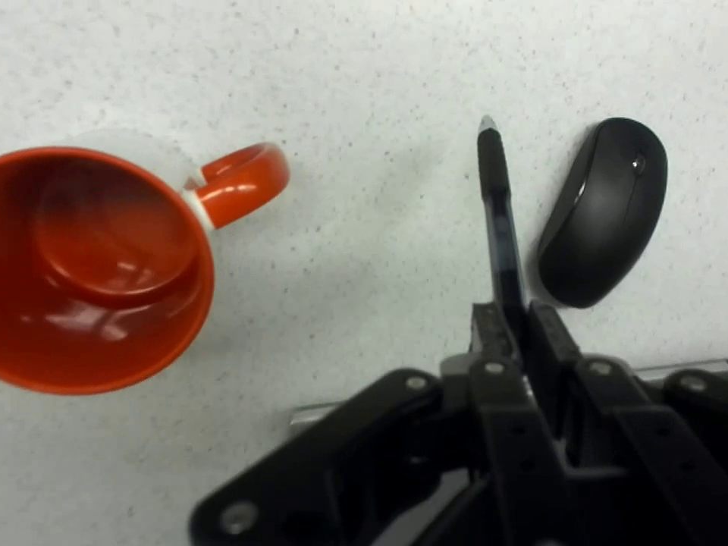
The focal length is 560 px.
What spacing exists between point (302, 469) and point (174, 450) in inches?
9.67

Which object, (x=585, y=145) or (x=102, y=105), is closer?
(x=102, y=105)

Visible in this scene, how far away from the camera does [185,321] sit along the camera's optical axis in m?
0.213

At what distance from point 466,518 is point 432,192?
23.9 cm

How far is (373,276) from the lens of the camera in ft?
1.028

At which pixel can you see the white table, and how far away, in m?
(362, 84), 0.284 m

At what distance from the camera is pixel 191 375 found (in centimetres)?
30.5

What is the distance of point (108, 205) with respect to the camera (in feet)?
0.869

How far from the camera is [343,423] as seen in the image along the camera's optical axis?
0.352ft

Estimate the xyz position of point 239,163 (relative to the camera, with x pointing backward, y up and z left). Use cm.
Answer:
(-22.1, 4.3, 4.8)

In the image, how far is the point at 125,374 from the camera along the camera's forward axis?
198 mm

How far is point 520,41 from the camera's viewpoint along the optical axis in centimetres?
29.6

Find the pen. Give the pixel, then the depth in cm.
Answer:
(497, 189), 19.5 cm

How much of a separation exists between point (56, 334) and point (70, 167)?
7.9 cm

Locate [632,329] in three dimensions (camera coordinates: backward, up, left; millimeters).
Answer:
(-366, -39, -183)

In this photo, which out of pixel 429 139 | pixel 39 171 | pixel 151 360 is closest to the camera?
pixel 151 360

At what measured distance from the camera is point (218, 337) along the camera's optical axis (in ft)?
0.993

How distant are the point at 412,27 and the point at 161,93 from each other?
12.6 cm

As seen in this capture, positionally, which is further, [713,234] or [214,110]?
[713,234]
